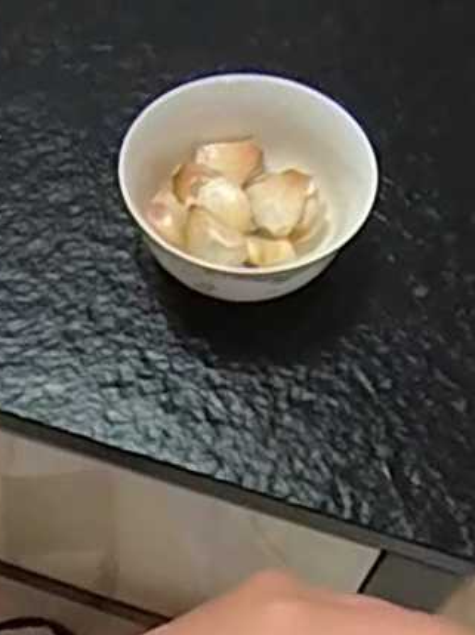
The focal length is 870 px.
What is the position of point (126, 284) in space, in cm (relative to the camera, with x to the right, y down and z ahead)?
(-5.4, -1.6, 42.0)

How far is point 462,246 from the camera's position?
44.2cm

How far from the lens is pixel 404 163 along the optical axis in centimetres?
46.3

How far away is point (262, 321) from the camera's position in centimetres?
41.0

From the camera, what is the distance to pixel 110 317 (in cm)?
41.0

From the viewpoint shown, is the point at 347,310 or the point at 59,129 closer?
the point at 347,310

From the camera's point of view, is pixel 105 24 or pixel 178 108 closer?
pixel 178 108

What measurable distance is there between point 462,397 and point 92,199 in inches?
8.08

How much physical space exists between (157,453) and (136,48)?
0.839ft

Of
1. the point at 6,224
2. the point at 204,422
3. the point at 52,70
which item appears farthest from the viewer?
the point at 52,70

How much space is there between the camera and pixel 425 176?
463mm

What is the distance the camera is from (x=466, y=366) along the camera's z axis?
0.406 m

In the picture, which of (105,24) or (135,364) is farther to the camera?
(105,24)

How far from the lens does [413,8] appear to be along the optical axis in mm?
539

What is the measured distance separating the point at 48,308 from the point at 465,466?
0.199 metres

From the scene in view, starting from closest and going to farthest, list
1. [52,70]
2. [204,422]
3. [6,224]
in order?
[204,422]
[6,224]
[52,70]

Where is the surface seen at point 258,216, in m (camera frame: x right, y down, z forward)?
(0.009, -0.047, 0.407)

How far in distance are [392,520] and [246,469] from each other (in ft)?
0.205

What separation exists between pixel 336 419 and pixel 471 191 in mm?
152

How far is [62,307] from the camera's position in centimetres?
41.2

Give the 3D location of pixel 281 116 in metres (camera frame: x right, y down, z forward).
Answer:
(0.021, -0.098, 0.423)

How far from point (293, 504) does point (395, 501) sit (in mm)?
42

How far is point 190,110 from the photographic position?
0.420 m
